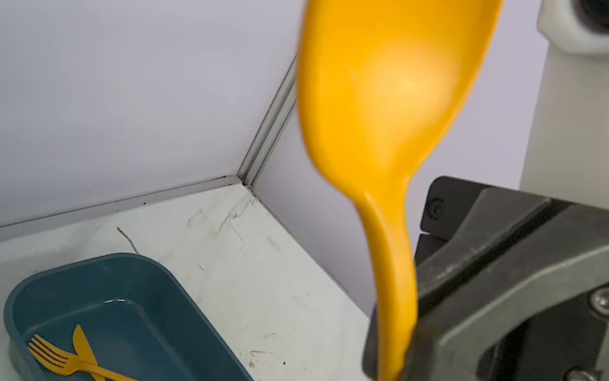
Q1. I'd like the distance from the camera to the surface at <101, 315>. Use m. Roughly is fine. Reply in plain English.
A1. Close to 0.49 m.

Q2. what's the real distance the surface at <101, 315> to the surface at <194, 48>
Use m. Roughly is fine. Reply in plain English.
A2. I get 0.33 m.

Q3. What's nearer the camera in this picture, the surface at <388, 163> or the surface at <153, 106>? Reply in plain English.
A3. The surface at <388, 163>.

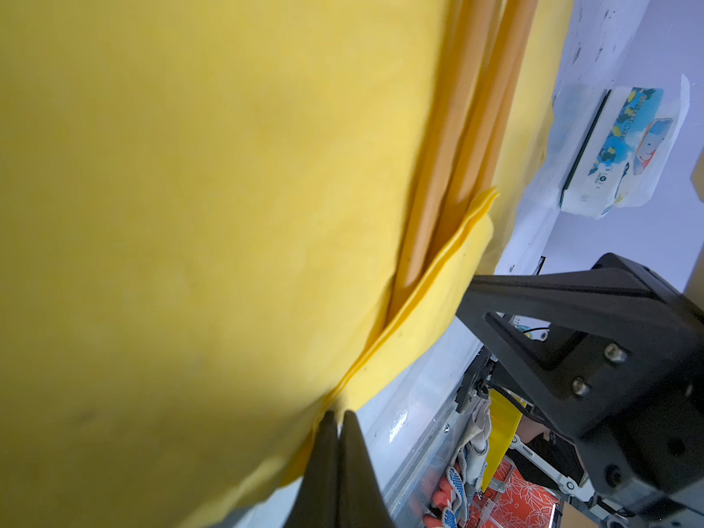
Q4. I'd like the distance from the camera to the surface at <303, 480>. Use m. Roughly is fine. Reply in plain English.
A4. Close to 0.07 m.

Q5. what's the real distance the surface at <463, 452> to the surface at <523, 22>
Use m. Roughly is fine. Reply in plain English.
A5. I get 0.71 m.

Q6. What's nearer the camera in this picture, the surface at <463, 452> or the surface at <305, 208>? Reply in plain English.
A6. The surface at <305, 208>.

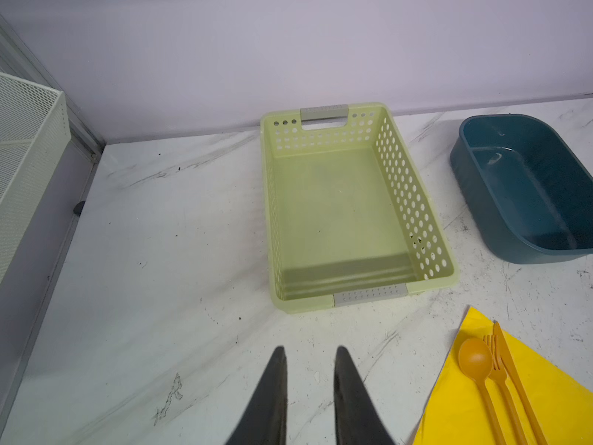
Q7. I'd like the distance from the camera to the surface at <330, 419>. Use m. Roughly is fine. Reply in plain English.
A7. Close to 0.28 m.

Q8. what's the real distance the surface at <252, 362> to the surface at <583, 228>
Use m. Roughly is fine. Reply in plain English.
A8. I get 0.50 m.

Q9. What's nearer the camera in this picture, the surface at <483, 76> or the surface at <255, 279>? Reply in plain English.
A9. The surface at <255, 279>.

